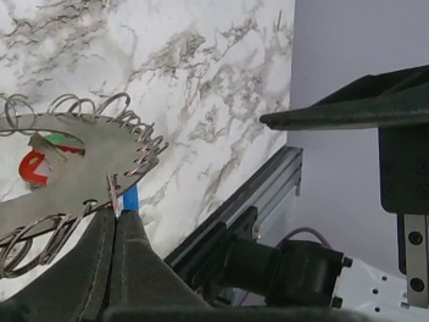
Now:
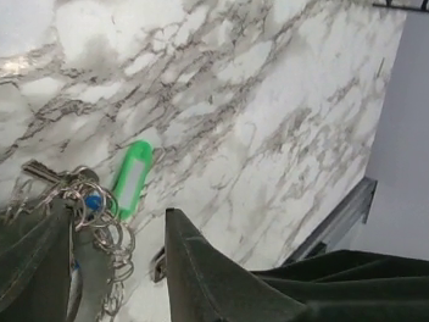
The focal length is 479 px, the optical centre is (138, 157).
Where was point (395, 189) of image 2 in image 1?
[320, 153]
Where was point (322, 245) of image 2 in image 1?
[253, 209]
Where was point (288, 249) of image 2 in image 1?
[211, 202]
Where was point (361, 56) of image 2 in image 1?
out of view
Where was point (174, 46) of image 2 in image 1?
out of view
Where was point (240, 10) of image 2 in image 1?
out of view
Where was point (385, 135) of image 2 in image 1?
[301, 99]
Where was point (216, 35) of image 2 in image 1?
out of view
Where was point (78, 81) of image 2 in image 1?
out of view
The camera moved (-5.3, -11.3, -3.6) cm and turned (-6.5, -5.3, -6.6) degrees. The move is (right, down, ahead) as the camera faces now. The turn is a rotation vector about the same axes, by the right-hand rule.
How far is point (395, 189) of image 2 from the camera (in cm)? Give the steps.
Same point in image 1: (320, 153)
Lens distortion: small
Corrected for the turn = (320, 153) rotated by (6.5, 5.3, 6.6) degrees = (376, 122)
Disparity in y = 122 − 189 = -67 px
Pixels from centre = 122 − 157 = -35 px
Depth = (focal length × move down − pixels from centre × move ahead) ÷ disparity = (479 × (-11.3) − (-35) × (-3.6)) ÷ (-67) = (-5412.7 − 126) ÷ (-67) = -5538.7 ÷ (-67) = 82.7 cm
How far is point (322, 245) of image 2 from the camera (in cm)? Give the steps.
Same point in image 1: (253, 209)
Lens distortion: small
Corrected for the turn = (253, 209) rotated by (6.5, 5.3, 6.6) degrees = (296, 171)
Disparity in y = 171 − 245 = -74 px
Pixels from centre = 171 − 157 = 14 px
Depth = (focal length × move down − pixels from centre × move ahead) ÷ disparity = (479 × (-11.3) − 14 × (-3.6)) ÷ (-74) = (-5412.7 − (-50.4)) ÷ (-74) = -5362.3 ÷ (-74) = 72.5 cm
